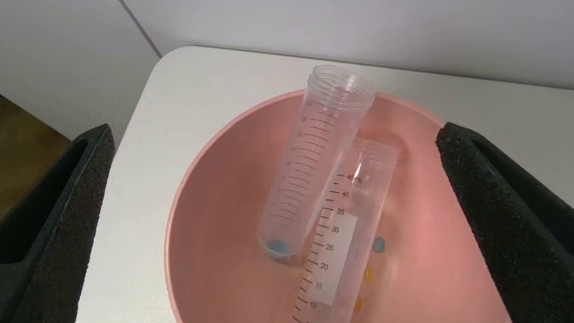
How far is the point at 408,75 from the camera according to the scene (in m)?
0.29

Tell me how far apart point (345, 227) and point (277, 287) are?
0.204ft

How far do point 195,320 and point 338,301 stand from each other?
0.07m

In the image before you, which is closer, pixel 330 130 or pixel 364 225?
pixel 364 225

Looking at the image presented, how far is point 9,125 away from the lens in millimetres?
1355

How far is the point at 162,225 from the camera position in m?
0.28

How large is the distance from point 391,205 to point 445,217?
0.112 feet

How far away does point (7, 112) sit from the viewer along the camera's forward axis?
138.0 cm

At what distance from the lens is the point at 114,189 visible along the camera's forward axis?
297 mm

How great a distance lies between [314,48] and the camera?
0.970ft

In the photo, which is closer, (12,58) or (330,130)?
(330,130)

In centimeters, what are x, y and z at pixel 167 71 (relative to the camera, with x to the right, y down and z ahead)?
(-9.9, -7.4, 32.8)

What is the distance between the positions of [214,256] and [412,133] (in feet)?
0.40

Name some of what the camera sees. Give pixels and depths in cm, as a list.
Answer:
- pink bowl (224, 306): 21.0 cm

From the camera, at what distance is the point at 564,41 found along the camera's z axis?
0.772 feet

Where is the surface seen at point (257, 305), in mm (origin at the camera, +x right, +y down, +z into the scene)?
(-17, 79, 228)

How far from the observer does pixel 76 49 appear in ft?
1.29
